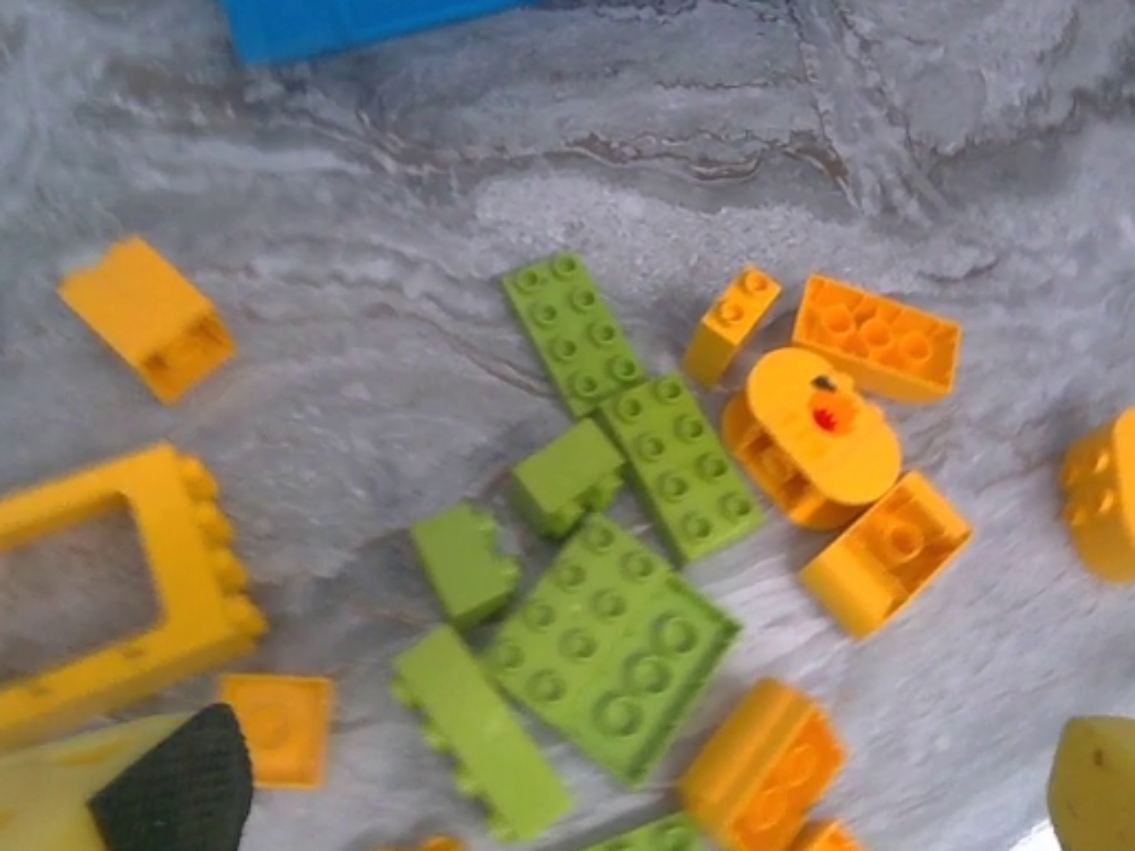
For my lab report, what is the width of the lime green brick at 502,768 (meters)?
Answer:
0.020 m
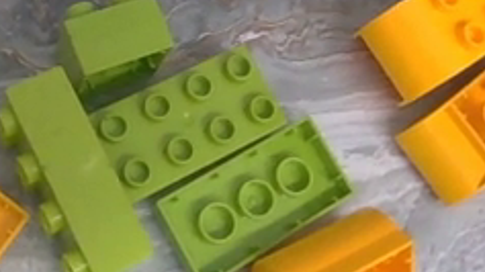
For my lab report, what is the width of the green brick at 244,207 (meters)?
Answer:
0.032 m
